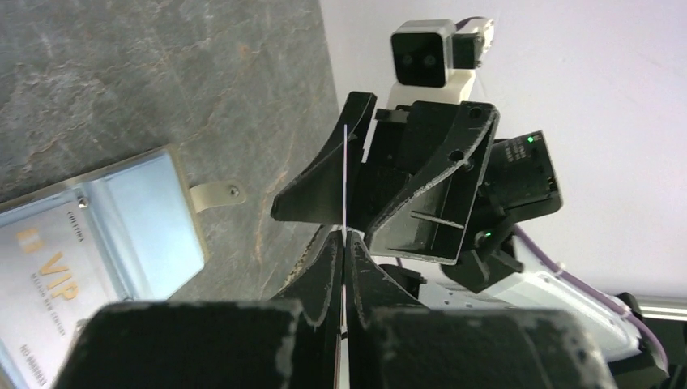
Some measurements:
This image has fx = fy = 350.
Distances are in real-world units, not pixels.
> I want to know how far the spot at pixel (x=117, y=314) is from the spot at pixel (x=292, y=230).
Best guess: 434 millimetres.
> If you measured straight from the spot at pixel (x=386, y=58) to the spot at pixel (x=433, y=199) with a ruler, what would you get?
roughly 450 millimetres
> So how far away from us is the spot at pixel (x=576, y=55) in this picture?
Approximately 521 millimetres.
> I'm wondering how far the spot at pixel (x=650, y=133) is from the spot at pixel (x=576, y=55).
I get 178 millimetres.
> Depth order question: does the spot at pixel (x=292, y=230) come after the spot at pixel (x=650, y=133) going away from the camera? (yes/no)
No
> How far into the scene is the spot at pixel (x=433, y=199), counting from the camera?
Depth: 205 millimetres.
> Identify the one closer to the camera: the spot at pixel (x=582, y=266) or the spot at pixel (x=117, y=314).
The spot at pixel (x=117, y=314).
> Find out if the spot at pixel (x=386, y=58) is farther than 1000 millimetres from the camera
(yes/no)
No
